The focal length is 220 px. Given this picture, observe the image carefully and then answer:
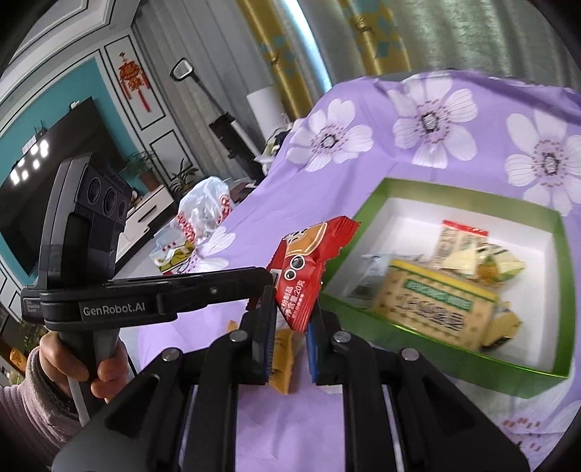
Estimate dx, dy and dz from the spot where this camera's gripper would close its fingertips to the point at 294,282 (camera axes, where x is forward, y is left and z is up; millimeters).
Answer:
(-24, 0, 15)

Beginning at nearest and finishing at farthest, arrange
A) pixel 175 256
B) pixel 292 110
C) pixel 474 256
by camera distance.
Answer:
pixel 474 256
pixel 175 256
pixel 292 110

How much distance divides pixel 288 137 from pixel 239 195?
95.4 centimetres

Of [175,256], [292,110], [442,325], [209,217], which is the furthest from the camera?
[292,110]

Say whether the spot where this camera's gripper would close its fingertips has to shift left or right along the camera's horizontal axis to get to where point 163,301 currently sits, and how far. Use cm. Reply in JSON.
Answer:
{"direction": "left", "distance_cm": 5.6}

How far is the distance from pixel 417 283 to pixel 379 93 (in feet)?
1.58

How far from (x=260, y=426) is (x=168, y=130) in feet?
8.27

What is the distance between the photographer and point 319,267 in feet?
0.34

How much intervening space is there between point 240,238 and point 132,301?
1.182 feet

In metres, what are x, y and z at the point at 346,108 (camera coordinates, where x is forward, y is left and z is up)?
(0.511, -0.147, 0.345)

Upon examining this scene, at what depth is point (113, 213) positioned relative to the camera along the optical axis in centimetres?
12.7

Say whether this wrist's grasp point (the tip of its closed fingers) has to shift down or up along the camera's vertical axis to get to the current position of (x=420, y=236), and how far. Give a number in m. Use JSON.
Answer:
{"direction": "up", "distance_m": 0.038}

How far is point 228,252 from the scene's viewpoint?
1.333 feet

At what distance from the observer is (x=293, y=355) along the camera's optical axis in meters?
0.22

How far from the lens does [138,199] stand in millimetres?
1776

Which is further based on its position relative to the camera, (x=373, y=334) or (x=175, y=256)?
(x=175, y=256)

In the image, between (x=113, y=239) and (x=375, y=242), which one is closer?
(x=113, y=239)

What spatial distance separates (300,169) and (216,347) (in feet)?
1.75

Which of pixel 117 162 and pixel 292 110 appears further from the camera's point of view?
pixel 117 162

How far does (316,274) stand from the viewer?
3.99 inches

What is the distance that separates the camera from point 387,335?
16.0cm

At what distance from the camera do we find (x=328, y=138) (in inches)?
22.80

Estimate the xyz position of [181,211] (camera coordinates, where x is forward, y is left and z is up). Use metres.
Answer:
(0.770, 0.417, 0.096)

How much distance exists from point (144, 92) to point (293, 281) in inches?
100.21

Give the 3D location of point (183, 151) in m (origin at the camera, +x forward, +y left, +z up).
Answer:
(2.104, 1.176, 0.934)

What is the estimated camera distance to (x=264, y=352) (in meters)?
0.07

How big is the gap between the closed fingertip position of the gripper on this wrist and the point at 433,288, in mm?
111
